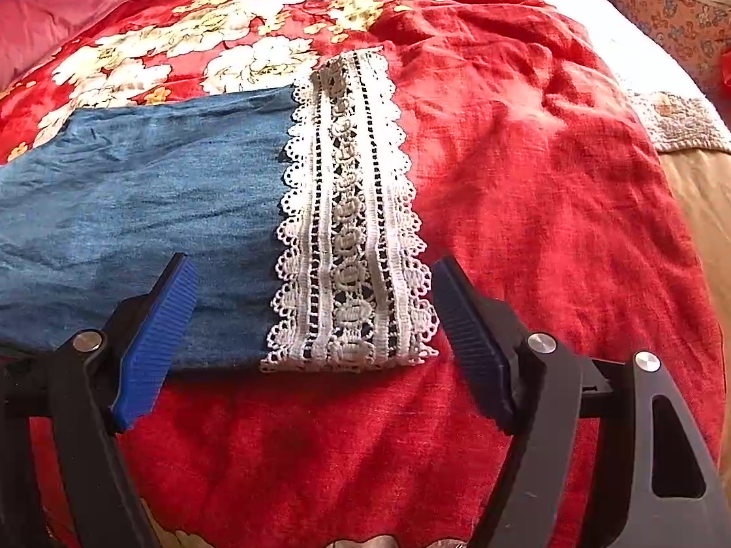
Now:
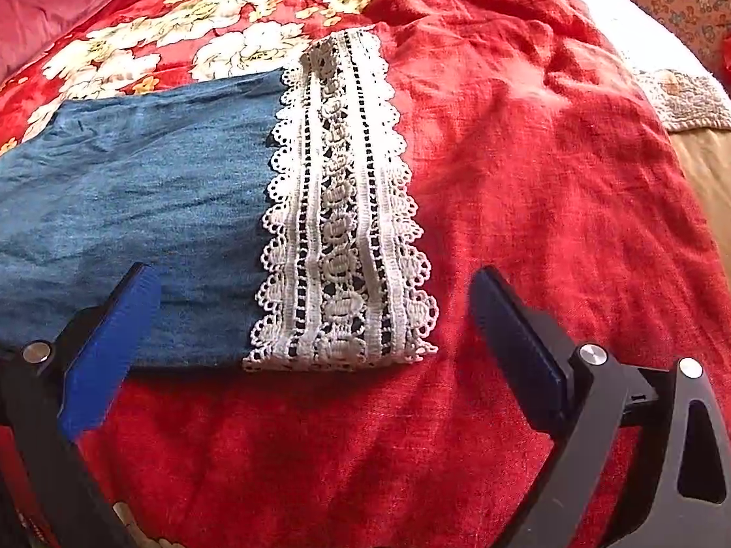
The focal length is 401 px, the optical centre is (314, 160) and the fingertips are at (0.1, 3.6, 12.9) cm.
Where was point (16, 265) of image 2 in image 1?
[32, 269]
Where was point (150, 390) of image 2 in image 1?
[170, 391]
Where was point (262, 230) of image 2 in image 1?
[276, 241]
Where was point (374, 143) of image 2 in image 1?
[381, 162]
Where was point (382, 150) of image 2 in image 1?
[389, 168]
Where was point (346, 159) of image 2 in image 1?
[356, 176]
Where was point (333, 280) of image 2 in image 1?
[343, 289]
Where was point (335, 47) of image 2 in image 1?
[345, 68]
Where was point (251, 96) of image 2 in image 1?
[263, 112]
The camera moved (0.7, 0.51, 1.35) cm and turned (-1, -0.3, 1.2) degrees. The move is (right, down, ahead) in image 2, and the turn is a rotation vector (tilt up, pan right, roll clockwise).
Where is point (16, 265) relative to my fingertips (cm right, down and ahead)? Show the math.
In image 1: (32, 269)
Lens distortion: too large to triangulate
Depth ≈ 20.1 cm
Right of the camera ≈ -19.3 cm
Down from the camera ≈ 6.9 cm
Offset = (right, down, depth) − fingertips = (-19.3, 6.9, 20.1) − (0.1, 3.6, 12.9) = (-19.4, 3.3, 7.2) cm
Would the fingertips close on that exact spot? no
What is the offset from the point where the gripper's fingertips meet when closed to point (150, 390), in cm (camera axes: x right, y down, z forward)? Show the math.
In image 1: (170, 391)
Lens distortion: too large to triangulate
Depth ≈ 14.4 cm
Right of the camera ≈ -7.2 cm
Down from the camera ≈ 10.1 cm
Offset = (right, down, depth) − fingertips = (-7.2, 10.1, 14.4) − (0.1, 3.6, 12.9) = (-7.3, 6.5, 1.5) cm
Would the fingertips close on that exact spot? no
